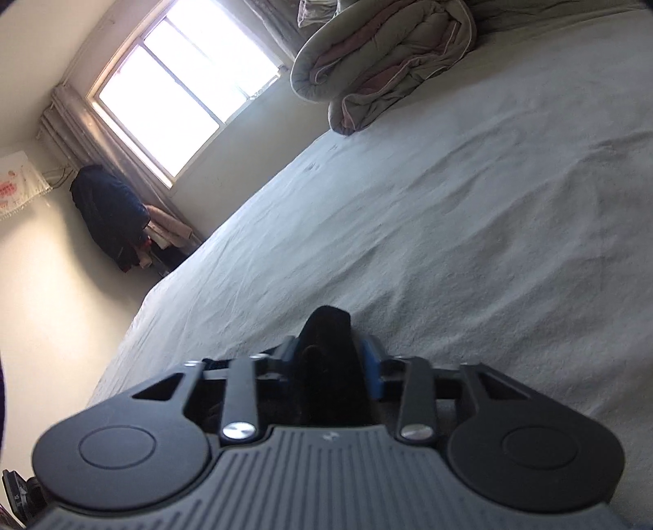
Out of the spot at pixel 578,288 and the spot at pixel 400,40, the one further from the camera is the spot at pixel 400,40.
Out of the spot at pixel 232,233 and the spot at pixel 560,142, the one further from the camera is the spot at pixel 232,233.
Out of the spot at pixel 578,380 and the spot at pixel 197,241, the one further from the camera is the spot at pixel 197,241.
